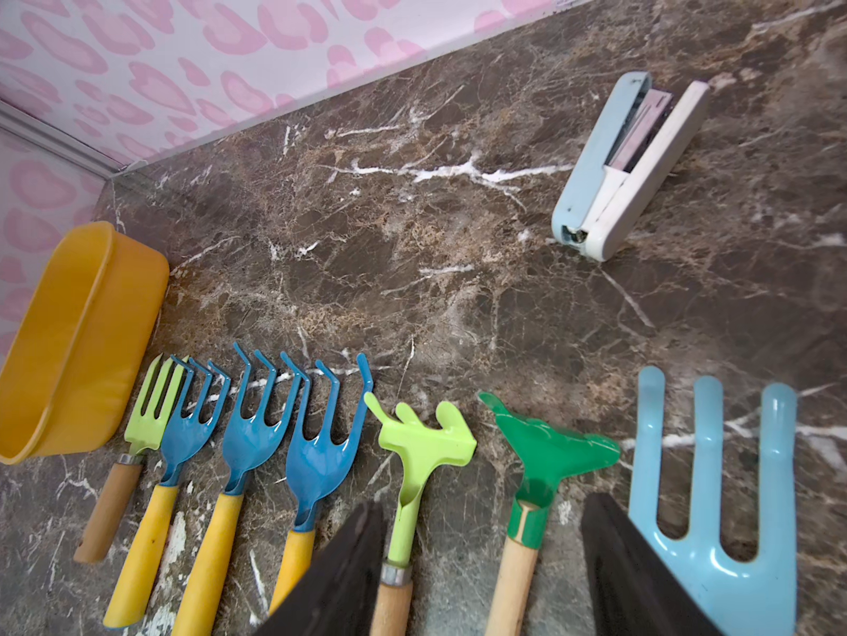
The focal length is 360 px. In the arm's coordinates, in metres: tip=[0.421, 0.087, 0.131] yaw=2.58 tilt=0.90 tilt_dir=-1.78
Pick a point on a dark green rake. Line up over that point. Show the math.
Dark green rake: pixel (546, 452)
Where the gripper would land: (571, 495)
Gap right in the image ≈ -0.010 m
Gap up in the image ≈ 0.021 m
Image right, in the arm's axes = (cos(yaw), sin(yaw)) = (cos(2.58), sin(2.58)) = (-0.846, 0.533)
Image up, in the arm's axes = (-sin(yaw), cos(yaw)) = (-0.533, -0.846)
Move = gap right × image right + gap up × image up = -0.010 × (-0.846, 0.533) + 0.021 × (-0.533, -0.846) = (-0.003, -0.023) m
Goal = tip + move = (0.421, 0.087) + (-0.003, -0.023) = (0.418, 0.064) m
Distance to move = √((-0.003)² + (-0.023)²) = 0.023 m
Already lined up (within 0.02 m)? 0.023 ≥ 0.02, so no
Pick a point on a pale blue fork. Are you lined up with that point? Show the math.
Pale blue fork: pixel (712, 522)
Where the gripper would land: (571, 495)
Gap right in the image ≈ 0.064 m
Gap up in the image ≈ -0.008 m
Image right, in the arm's axes = (cos(yaw), sin(yaw)) = (cos(2.58), sin(2.58)) = (-0.846, 0.533)
Image up, in the arm's axes = (-sin(yaw), cos(yaw)) = (-0.533, -0.846)
Move = gap right × image right + gap up × image up = 0.064 × (-0.846, 0.533) + (-0.008) × (-0.533, -0.846) = (-0.050, 0.041) m
Goal = tip + move = (0.421, 0.087) + (-0.050, 0.041) = (0.371, 0.128) m
Distance to move = √((-0.050)² + 0.041²) = 0.065 m
Lined up (within 0.02 m)? 0.065 ≥ 0.02, so no
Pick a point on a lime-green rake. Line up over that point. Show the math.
Lime-green rake: pixel (420, 440)
Where the gripper would land: (571, 495)
Gap right in the image ≈ -0.092 m
Gap up in the image ≈ 0.028 m
Image right, in the arm's axes = (cos(yaw), sin(yaw)) = (cos(2.58), sin(2.58)) = (-0.846, 0.533)
Image up, in the arm's axes = (-sin(yaw), cos(yaw)) = (-0.533, -0.846)
Move = gap right × image right + gap up × image up = -0.092 × (-0.846, 0.533) + 0.028 × (-0.533, -0.846) = (0.063, -0.073) m
Goal = tip + move = (0.421, 0.087) + (0.063, -0.073) = (0.484, 0.014) m
Distance to move = √(0.063² + (-0.073)²) = 0.096 m
Already lined up (within 0.02 m)? 0.096 ≥ 0.02, so no
